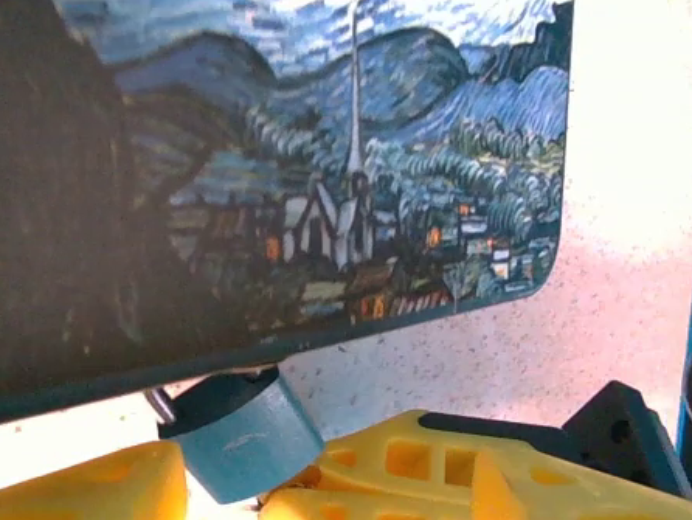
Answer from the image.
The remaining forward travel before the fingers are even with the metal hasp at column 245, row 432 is 1.5 centimetres.
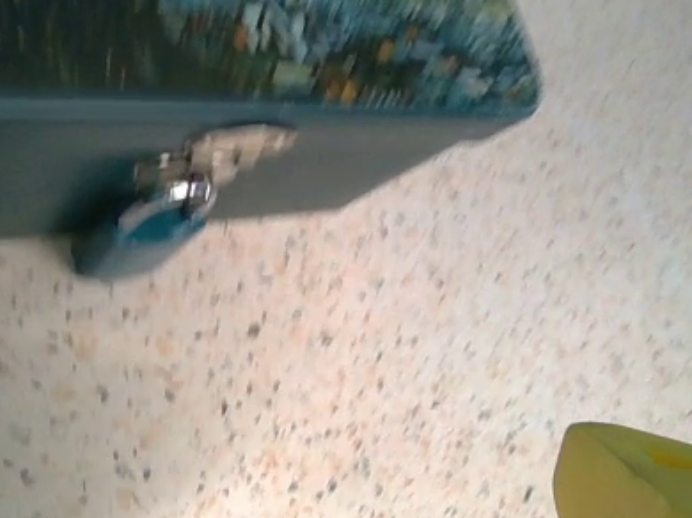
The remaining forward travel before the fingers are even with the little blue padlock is 6.6 centimetres.
